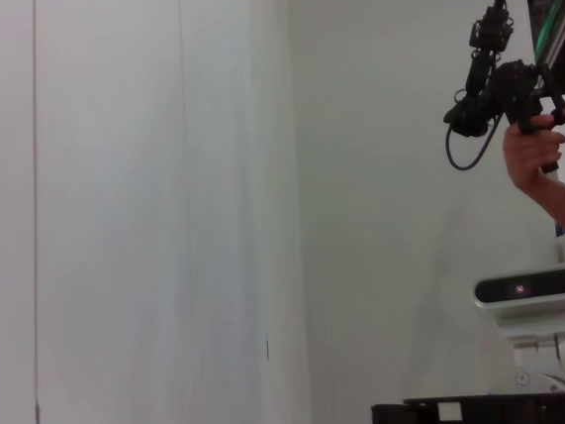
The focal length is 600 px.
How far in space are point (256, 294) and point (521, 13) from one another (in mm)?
999

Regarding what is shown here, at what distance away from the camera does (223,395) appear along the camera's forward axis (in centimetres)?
102.3

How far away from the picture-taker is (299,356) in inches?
58.31

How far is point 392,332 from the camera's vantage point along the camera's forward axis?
1.52 metres

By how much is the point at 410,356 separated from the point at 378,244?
28.9 cm

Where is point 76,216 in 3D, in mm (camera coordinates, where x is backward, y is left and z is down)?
(-680, 232, 5)

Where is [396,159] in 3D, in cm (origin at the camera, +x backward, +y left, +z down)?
(-156.1, -29.4, -13.4)

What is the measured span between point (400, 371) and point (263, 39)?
2.878 ft

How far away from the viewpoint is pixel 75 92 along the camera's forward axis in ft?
2.29

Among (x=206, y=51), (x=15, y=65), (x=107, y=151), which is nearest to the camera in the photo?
(x=15, y=65)

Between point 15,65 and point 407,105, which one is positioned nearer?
point 15,65

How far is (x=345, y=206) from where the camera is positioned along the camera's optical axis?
158.4cm

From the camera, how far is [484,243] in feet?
4.89

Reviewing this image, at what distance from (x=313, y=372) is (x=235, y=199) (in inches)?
25.06

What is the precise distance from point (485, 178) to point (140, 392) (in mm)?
1049

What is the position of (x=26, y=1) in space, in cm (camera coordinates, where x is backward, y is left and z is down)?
(-63.6, 26.7, -22.0)

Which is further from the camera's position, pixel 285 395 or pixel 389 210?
pixel 389 210

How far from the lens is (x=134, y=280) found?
30.72 inches

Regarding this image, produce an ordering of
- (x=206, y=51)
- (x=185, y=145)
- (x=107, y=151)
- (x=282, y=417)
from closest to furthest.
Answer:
(x=107, y=151), (x=185, y=145), (x=206, y=51), (x=282, y=417)

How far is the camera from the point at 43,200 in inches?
24.78

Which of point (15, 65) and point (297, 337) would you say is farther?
point (297, 337)

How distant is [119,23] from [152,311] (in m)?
0.39

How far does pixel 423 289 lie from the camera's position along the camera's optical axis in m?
1.51
